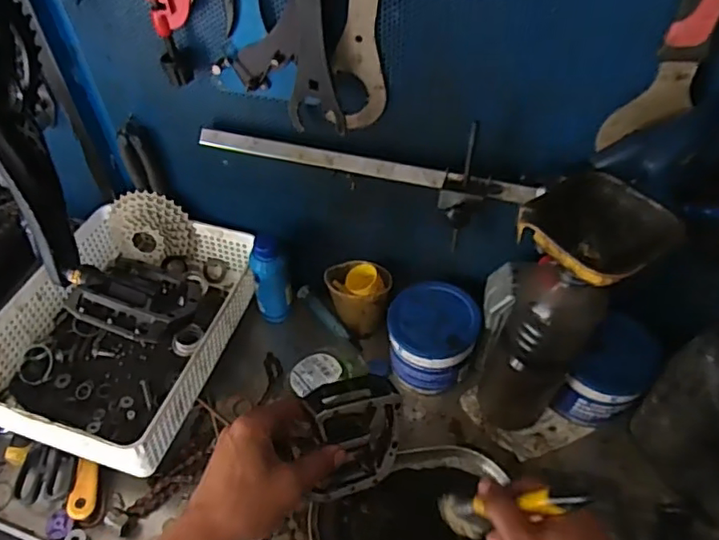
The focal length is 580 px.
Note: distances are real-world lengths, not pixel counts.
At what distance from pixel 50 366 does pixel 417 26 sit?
55.8 cm

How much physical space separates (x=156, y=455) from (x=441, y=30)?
0.501 m

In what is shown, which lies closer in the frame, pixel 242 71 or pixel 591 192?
pixel 591 192

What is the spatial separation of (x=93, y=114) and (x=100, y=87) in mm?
49

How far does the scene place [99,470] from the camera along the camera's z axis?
2.063ft

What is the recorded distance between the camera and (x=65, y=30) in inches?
24.73

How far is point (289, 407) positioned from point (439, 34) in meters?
0.342

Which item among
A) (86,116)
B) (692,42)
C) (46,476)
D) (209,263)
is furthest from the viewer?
(209,263)

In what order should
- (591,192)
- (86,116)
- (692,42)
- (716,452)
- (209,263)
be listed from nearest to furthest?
(692,42)
(591,192)
(716,452)
(86,116)
(209,263)

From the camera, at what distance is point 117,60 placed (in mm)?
638

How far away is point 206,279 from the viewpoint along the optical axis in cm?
80.0

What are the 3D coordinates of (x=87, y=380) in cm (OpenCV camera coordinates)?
(-33.2, 13.4, 67.2)

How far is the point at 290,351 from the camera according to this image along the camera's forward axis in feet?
2.549

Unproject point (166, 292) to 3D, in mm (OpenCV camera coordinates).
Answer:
(-184, 22, 535)

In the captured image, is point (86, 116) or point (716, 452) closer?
point (716, 452)

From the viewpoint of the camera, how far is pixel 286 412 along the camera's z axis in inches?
17.44

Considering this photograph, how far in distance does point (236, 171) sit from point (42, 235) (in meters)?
0.293

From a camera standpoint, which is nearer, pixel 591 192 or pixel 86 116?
pixel 591 192

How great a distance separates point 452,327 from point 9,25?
0.498m

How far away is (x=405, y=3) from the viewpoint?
1.661 feet

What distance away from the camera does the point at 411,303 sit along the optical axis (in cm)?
68.2

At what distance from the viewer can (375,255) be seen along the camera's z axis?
2.392 feet

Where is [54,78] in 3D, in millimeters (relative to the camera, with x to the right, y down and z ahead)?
(-360, -225, 664)
